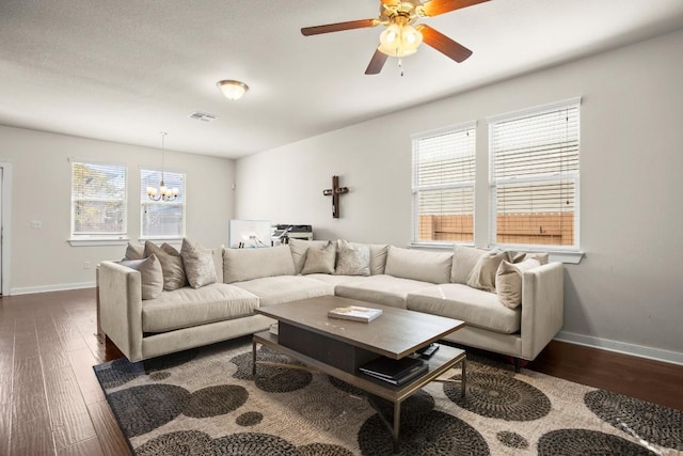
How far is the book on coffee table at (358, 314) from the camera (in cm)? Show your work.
Edges: (328, 310), (379, 316)
Real span ≈ 33.4 cm
Span in pixels = sqrt((379 - 328)^2 + (316 - 310)^2) = 51 px
Focal length ≈ 340 px
Depth = focal length * real span / span in pixels = 340 * 33.4 / 51 = 222.7 cm
